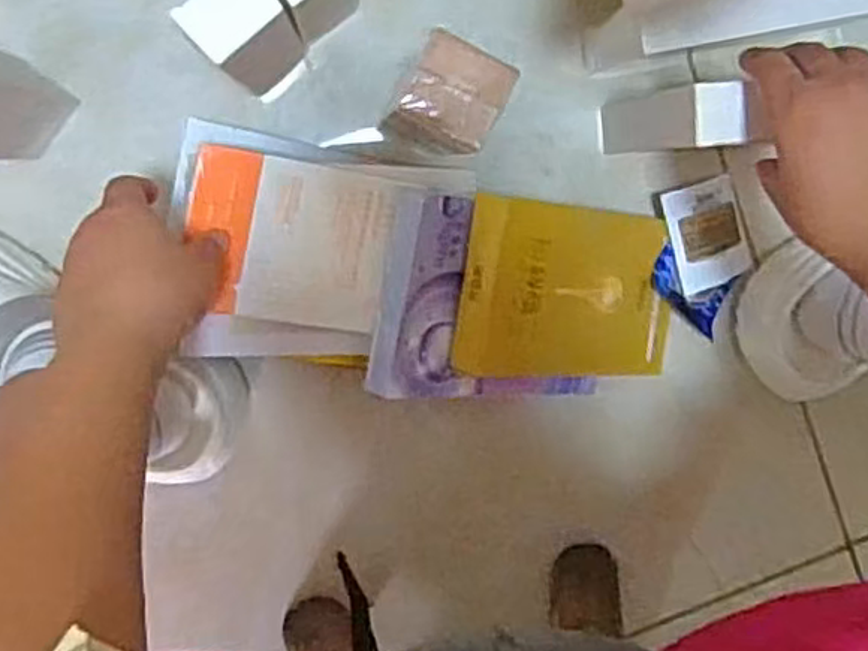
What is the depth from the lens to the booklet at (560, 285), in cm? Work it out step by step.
Opposite edges: (457, 313), (670, 313)
Physical span parallel to the image plane ≈ 13.5 cm
Span in pixels = 670 − 457 = 213 px
Focal length ≈ 940 px
Depth = focal length × physical span ÷ span in pixels = 940 × 13.5 ÷ 213 = 59.6 cm
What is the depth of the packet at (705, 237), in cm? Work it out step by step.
Opposite edges: (691, 184), (718, 288)
Physical span parallel to the image plane ≈ 7.4 cm
Span in pixels = √((718 − 691)² + (288 − 184)²) = 107 px
Depth = focal length × physical span ÷ span in pixels = 940 × 7.4 ÷ 107 = 65.0 cm
